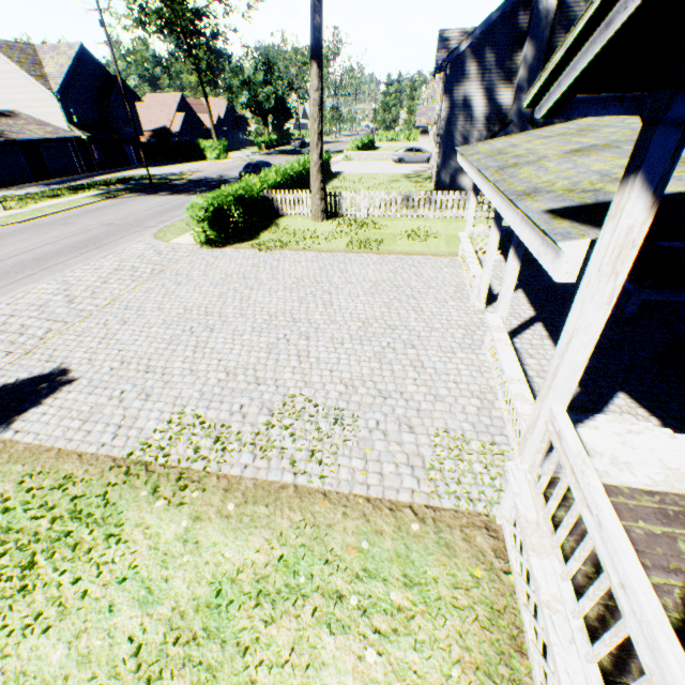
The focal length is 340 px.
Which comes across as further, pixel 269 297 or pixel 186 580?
pixel 269 297

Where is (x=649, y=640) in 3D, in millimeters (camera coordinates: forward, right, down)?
(1861, 1666, 1620)

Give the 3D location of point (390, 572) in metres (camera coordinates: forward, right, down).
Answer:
(3.97, 0.55, 2.66)

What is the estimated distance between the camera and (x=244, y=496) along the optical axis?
4816 mm

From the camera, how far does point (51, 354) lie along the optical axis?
7902 mm

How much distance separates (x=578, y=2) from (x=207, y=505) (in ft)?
85.1

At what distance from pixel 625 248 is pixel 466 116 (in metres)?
22.0

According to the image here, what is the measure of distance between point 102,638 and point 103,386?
15.2 ft

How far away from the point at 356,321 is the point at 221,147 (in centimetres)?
4614

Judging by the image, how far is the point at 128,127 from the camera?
140ft

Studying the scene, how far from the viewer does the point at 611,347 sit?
299 inches

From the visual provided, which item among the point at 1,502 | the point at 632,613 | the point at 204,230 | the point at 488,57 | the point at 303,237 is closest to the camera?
the point at 632,613

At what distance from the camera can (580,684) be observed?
2.38 m

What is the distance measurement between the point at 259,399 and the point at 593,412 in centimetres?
596

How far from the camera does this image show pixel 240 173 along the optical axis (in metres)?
26.2

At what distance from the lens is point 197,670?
3.30m

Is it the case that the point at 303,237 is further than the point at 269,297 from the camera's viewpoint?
Yes

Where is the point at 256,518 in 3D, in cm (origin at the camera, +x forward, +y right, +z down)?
(454, -114, 233)

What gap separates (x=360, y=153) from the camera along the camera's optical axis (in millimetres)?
41375

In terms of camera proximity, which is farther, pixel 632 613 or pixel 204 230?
pixel 204 230

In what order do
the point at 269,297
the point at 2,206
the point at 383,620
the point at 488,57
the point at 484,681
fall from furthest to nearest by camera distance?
the point at 2,206 → the point at 488,57 → the point at 269,297 → the point at 383,620 → the point at 484,681

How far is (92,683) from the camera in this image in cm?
324

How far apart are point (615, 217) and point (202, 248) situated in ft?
47.3
